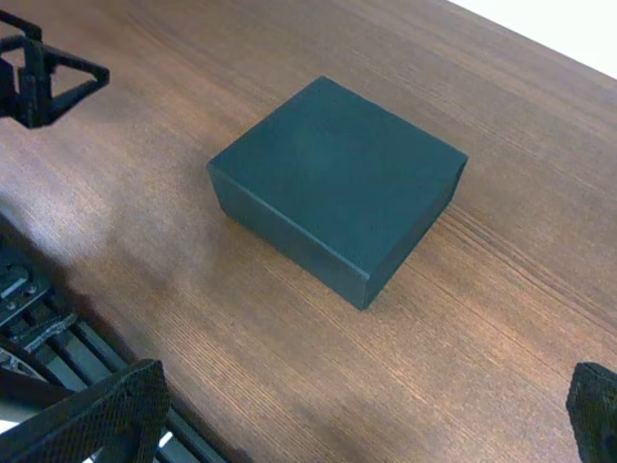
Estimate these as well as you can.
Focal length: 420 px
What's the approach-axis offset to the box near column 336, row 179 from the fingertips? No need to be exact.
33 centimeters
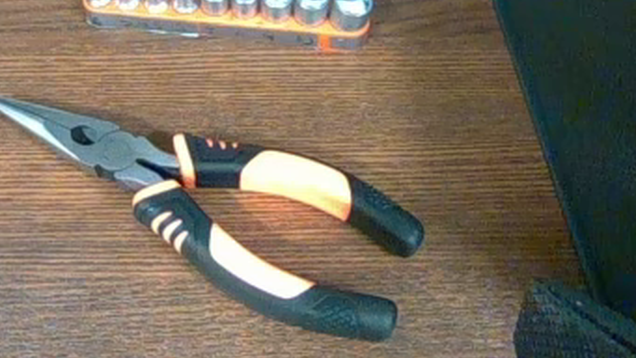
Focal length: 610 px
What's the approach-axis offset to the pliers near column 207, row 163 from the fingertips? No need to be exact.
11 centimeters
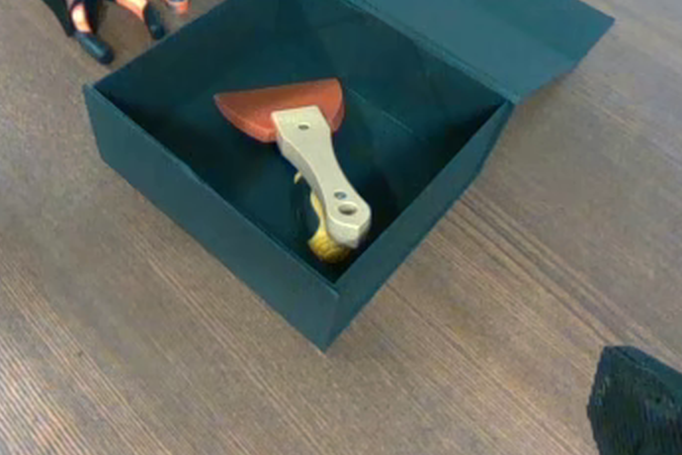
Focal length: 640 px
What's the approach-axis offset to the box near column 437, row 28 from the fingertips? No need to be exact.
39 centimeters
